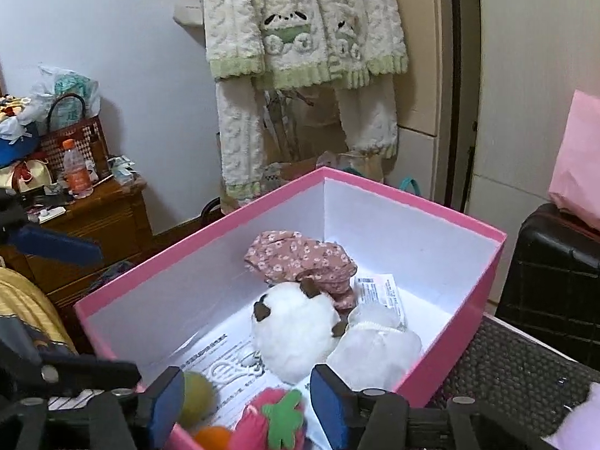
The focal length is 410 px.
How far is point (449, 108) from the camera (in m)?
1.054
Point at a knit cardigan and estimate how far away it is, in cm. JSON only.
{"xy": [301, 1], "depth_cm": 79.4}
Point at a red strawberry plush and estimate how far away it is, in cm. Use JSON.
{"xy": [271, 433], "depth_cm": 24.6}
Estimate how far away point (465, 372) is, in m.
0.324
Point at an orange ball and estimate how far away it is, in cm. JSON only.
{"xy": [216, 441], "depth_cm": 25.4}
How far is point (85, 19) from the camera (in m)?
1.093
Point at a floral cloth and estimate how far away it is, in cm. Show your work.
Location: (298, 257)
Opposite edges: (251, 242), (350, 282)
Span in the image = √((350 − 251)² + (282 − 242)²) = 107 px
Actual span ≈ 9.0 cm
Distance = focal length × actual span / span in the image = 410 × 9.0 / 107 = 34.5 cm
